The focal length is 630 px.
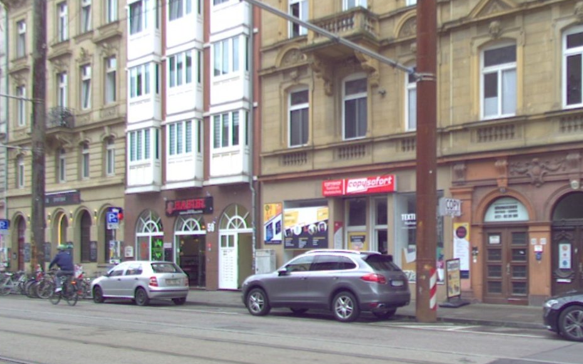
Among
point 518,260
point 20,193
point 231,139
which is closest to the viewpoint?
point 518,260

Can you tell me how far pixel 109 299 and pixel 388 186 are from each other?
397 inches

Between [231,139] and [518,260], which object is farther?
[231,139]

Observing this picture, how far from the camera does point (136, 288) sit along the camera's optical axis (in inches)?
813

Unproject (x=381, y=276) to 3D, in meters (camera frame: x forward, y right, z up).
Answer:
(14.52, 2.12, -2.16)

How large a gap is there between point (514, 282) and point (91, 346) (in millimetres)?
11453

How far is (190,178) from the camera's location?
26200 millimetres

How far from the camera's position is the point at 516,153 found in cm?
1676

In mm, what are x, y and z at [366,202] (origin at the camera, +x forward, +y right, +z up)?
(21531, 2600, -667)

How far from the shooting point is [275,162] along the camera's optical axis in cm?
2362

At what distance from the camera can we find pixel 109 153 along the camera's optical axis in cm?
3179

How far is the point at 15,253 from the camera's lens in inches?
1478

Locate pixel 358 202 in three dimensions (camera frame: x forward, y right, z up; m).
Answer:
(21.61, 2.35, -0.67)

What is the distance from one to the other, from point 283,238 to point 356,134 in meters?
4.52

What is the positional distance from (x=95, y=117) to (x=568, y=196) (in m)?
23.6

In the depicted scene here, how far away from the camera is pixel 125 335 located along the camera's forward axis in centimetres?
1213

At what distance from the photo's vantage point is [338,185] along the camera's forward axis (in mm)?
21183

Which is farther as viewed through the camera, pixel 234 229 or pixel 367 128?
pixel 234 229

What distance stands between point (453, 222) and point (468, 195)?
906 millimetres

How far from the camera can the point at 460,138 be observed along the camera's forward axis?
18222 mm

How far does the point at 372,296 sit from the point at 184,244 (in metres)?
18.8

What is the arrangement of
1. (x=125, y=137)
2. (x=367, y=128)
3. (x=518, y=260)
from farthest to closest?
1. (x=125, y=137)
2. (x=367, y=128)
3. (x=518, y=260)

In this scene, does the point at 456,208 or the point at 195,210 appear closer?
the point at 456,208
